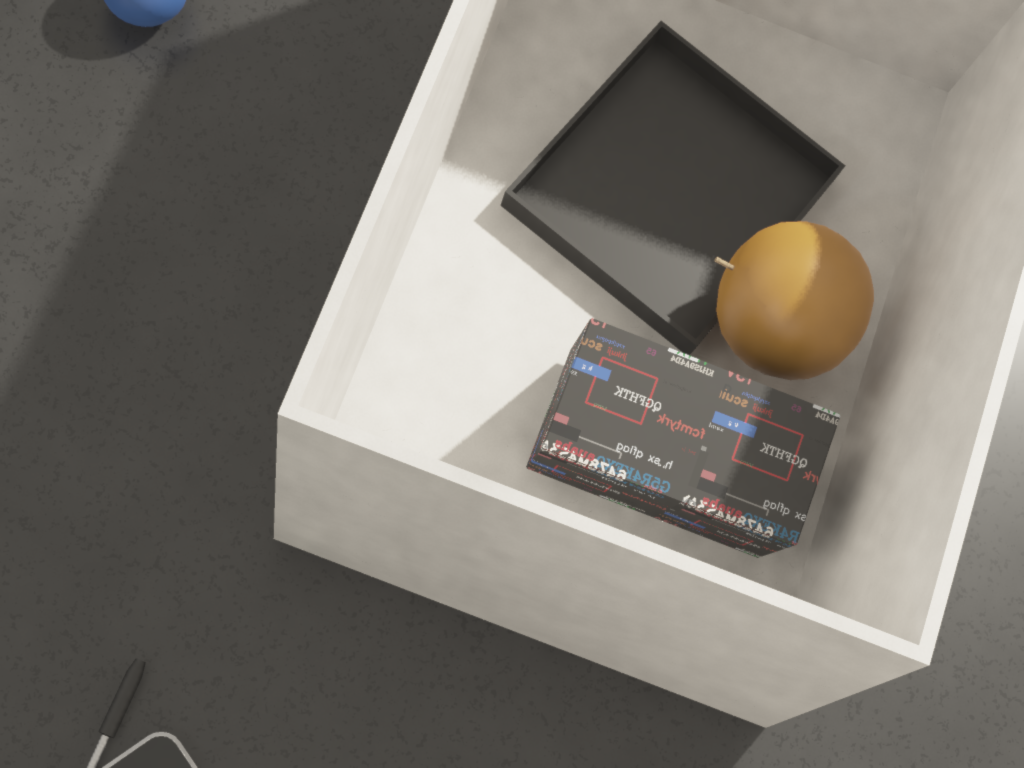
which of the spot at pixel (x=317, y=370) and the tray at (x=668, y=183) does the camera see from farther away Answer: the tray at (x=668, y=183)
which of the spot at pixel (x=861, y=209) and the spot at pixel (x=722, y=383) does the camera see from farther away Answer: the spot at pixel (x=861, y=209)
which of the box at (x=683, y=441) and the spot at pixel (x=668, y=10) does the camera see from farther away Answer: the spot at pixel (x=668, y=10)
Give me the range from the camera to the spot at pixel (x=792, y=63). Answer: ~0.961 metres
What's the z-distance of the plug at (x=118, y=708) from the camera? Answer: ~0.803 metres
